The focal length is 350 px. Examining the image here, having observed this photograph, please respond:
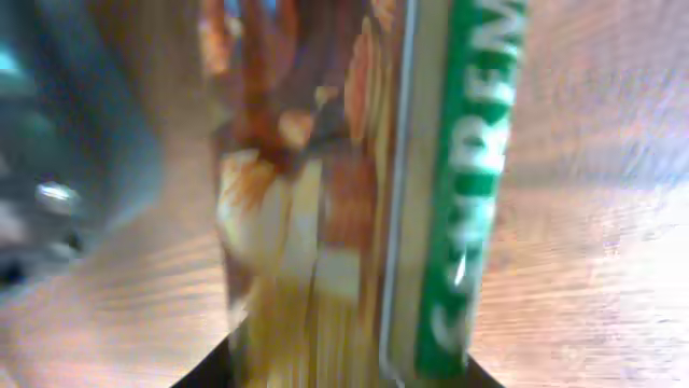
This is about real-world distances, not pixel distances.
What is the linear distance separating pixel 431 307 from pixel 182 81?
0.16 m

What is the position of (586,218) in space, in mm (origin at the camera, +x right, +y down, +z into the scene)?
(70, 7, 99)

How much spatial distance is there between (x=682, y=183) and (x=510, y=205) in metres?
0.04

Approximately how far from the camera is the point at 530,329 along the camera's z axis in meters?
0.12

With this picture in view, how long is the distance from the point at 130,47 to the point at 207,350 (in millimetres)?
199

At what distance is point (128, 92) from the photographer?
0.619 feet

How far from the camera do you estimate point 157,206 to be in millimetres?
215

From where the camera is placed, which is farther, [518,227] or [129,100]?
[129,100]

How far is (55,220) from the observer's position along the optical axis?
0.482ft

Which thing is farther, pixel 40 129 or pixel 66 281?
pixel 66 281

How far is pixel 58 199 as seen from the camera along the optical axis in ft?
0.48

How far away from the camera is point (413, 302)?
66 millimetres

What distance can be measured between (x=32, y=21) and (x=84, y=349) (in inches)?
15.46

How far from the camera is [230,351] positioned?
0.07 metres

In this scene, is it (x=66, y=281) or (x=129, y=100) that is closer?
(x=129, y=100)

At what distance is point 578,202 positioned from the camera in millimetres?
98

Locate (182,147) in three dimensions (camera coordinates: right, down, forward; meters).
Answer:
(-0.084, -0.024, 0.184)
